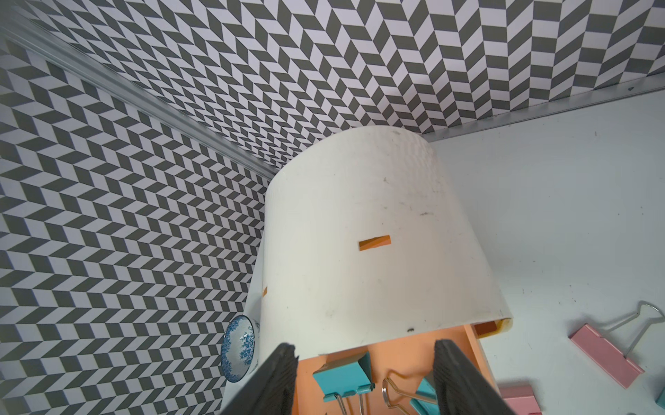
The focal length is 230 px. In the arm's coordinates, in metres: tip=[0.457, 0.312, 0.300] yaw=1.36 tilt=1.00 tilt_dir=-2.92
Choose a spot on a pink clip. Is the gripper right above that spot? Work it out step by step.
Pink clip: pixel (615, 362)
Spot straight below the gripper: (395, 342)
Error right in the image ≈ 0.136 m
Error up in the image ≈ -0.023 m
Image right, in the arm's axes = (cos(yaw), sin(yaw)) = (cos(1.36), sin(1.36)) = (0.209, 0.978)
Image up, in the arm's axes = (-sin(yaw), cos(yaw)) = (-0.978, 0.209)
Move = error right * image right + error up * image up = 0.136 * (0.209, 0.978) + (-0.023) * (-0.978, 0.209) = (0.051, 0.128) m
Target = tip + move = (0.457, 0.312) + (0.051, 0.128) = (0.508, 0.440) m
Length of the move = sqrt(0.051^2 + 0.128^2) = 0.138 m
Lined up (within 0.02 m)? 0.138 >= 0.02, so no
